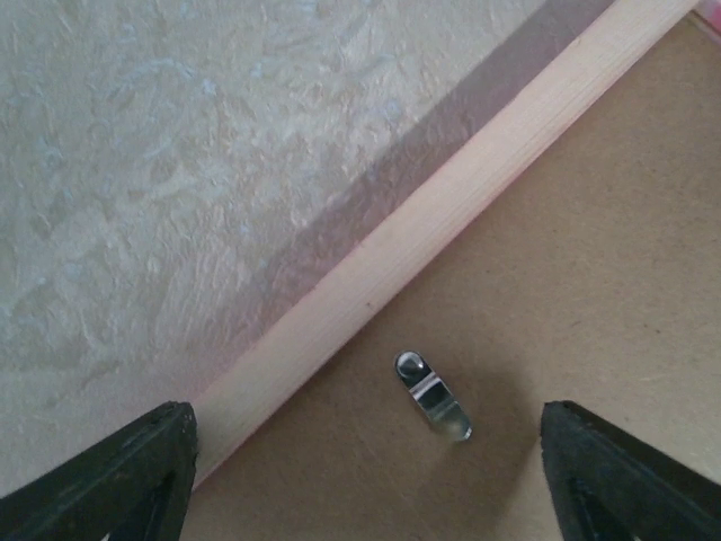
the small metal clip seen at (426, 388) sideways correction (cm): 1.4 right
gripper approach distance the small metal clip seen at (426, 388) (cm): 1.5
